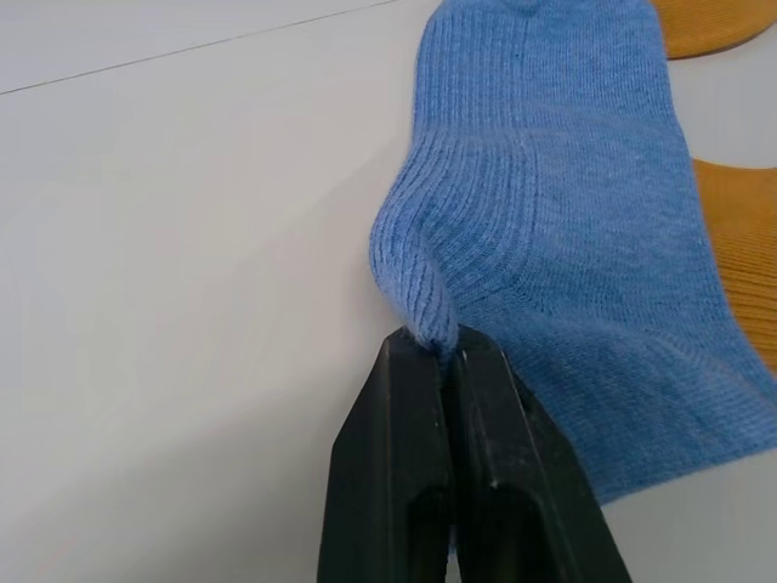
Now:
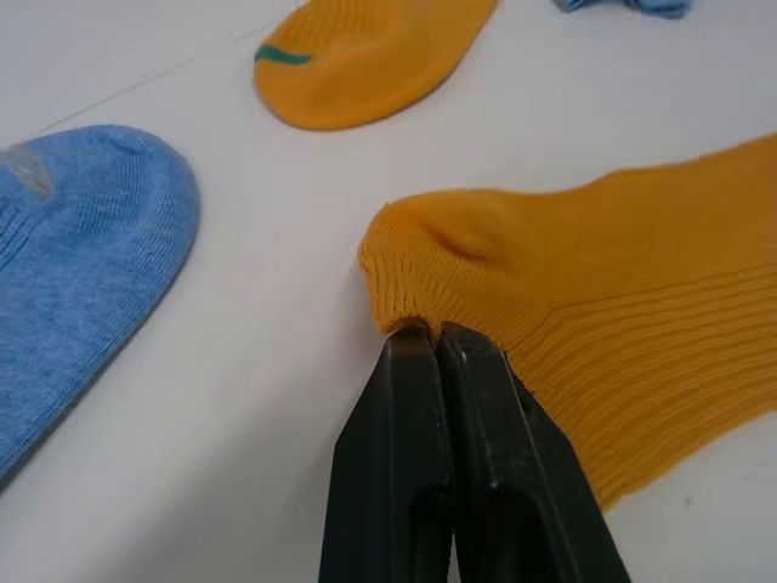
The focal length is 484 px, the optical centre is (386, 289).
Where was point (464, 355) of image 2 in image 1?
on the gripper
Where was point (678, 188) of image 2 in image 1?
out of view
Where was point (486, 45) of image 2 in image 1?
out of view
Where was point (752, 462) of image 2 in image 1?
out of view
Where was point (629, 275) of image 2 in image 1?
out of view
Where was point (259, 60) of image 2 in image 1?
out of view
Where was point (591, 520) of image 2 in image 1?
on the gripper
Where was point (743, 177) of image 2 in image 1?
out of view
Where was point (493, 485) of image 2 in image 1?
on the gripper
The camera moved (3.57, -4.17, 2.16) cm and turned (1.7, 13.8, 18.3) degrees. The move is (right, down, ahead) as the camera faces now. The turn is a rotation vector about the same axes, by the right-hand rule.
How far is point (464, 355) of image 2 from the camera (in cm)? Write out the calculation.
In image 1: it moves with the camera, so can't triangulate
Estimated depth ≈ 7.5 cm
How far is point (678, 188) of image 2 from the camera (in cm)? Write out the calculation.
In image 1: out of view, so can't triangulate
Estimated depth ≈ 14.6 cm
